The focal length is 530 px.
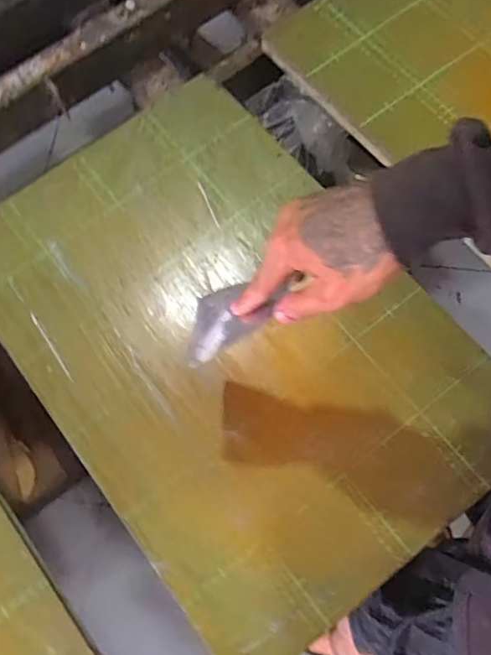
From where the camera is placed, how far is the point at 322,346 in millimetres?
560

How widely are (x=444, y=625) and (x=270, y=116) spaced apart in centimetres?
88.5

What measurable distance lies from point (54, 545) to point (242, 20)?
1116 millimetres

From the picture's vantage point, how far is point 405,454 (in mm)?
515

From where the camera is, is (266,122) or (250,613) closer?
(250,613)

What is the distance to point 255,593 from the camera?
0.471 m

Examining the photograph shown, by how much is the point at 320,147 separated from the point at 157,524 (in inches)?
30.95

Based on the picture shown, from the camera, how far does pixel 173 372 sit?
56.0cm

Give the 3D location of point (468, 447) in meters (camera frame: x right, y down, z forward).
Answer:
(0.223, 0.120, 0.512)

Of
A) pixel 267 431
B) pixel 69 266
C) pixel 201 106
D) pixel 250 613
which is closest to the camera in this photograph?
pixel 250 613

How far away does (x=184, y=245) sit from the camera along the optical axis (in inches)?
24.27

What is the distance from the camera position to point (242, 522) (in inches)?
19.56

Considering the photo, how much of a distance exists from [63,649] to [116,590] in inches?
33.06

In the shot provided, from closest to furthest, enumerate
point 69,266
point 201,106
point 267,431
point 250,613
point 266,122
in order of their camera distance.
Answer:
point 250,613 < point 267,431 < point 69,266 < point 201,106 < point 266,122

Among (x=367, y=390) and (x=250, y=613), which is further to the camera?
(x=367, y=390)

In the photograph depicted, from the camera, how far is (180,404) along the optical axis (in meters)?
0.545

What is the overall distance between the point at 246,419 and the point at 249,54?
52.8cm

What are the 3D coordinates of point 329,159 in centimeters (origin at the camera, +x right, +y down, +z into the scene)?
(16.2, -31.5, 105.4)

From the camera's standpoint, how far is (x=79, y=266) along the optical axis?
2.026ft

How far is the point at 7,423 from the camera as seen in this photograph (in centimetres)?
112.0

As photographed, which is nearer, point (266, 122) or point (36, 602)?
point (36, 602)

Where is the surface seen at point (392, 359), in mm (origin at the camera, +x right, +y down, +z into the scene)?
(155, 35, 551)

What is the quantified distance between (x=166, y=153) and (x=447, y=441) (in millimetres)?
462
